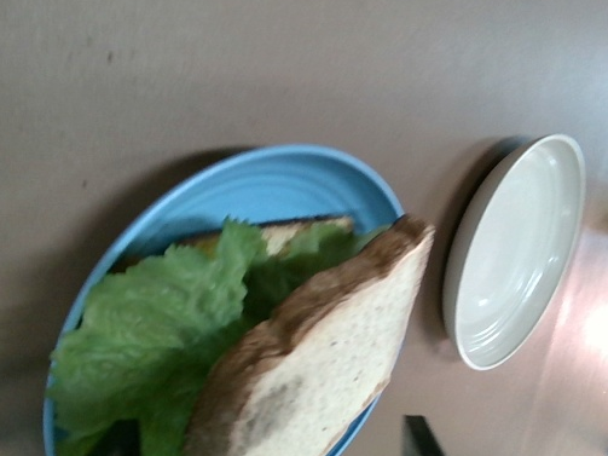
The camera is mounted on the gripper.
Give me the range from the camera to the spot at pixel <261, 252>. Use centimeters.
~20.0 cm
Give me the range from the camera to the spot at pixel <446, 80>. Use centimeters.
~29.1 cm
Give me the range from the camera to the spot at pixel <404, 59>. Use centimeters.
~26.2 cm
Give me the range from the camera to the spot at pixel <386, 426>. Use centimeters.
~36.0 cm
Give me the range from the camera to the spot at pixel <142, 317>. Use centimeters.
~15.4 cm
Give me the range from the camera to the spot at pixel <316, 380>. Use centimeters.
~16.6 cm
